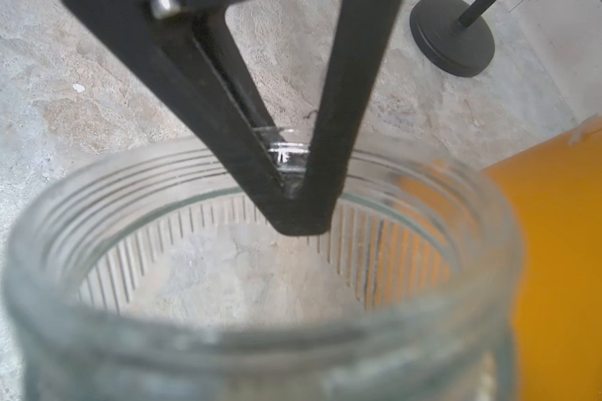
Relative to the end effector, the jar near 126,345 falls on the left.
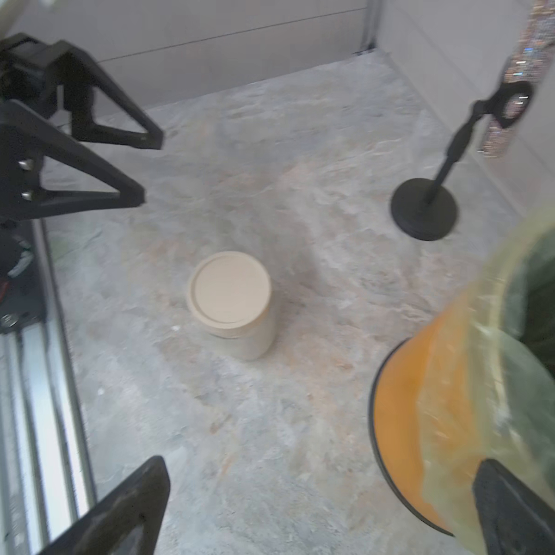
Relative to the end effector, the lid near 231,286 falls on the left.
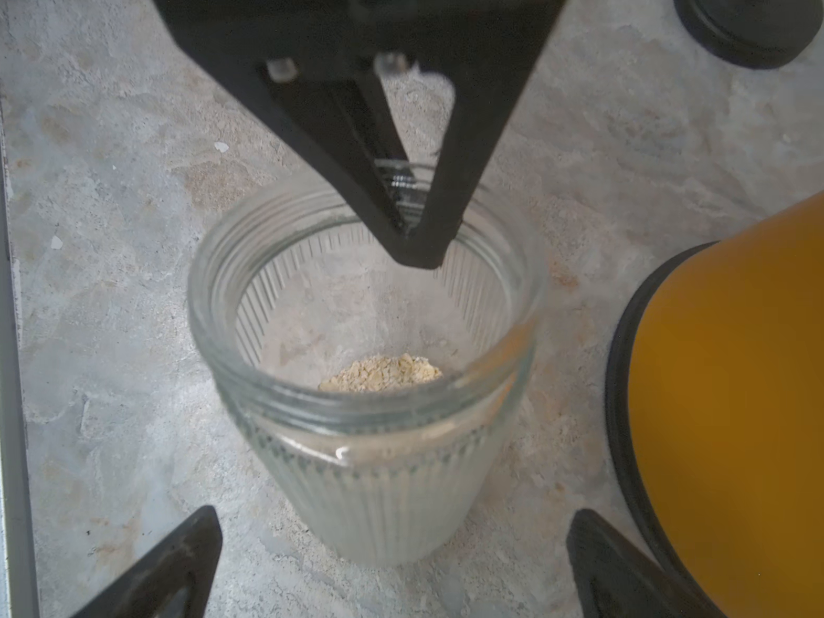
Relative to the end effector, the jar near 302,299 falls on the left.
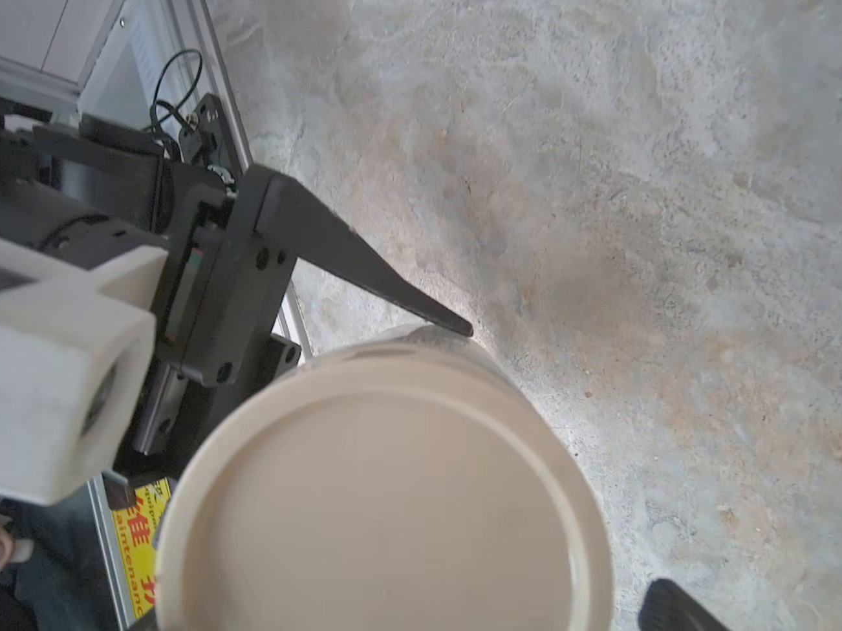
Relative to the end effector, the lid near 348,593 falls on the left.
